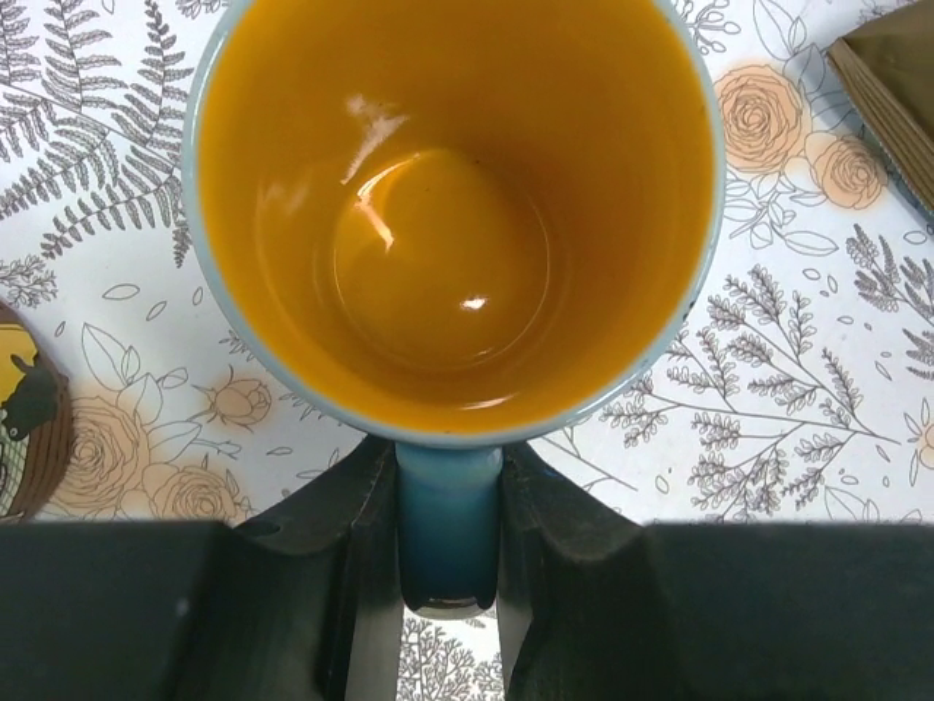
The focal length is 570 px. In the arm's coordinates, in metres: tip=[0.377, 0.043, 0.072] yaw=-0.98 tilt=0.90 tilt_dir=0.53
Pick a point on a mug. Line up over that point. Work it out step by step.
Mug: pixel (456, 200)
Going straight down, the gripper lands at: (450, 425)
Offset right in the image ≈ 0.000 m
Offset up in the image ≈ 0.056 m
Image right, in the arm's axes = (cos(yaw), sin(yaw)) = (cos(-0.98), sin(-0.98)) = (0.557, -0.830)
Image up, in the arm's axes = (-sin(yaw), cos(yaw)) = (0.830, 0.557)
Move = offset right × image right + offset up × image up = 0.000 × (0.557, -0.830) + 0.056 × (0.830, 0.557) = (0.046, 0.031) m
Goal = tip + move = (0.377, 0.043) + (0.046, 0.031) = (0.423, 0.074) m
Distance to move = √(0.046² + 0.031²) = 0.055 m
Lined up to begin with (within 0.02 m)? 0.055 ≥ 0.02, so no
